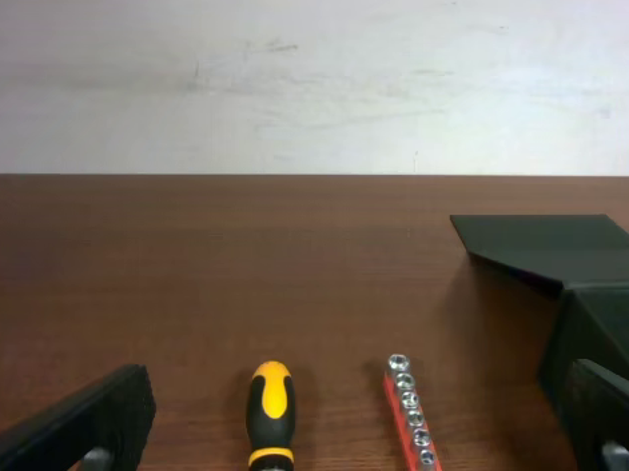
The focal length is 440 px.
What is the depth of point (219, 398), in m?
0.290
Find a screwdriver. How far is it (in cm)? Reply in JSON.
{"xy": [271, 408], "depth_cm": 25.0}
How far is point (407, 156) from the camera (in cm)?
61.9
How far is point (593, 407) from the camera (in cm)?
8.4
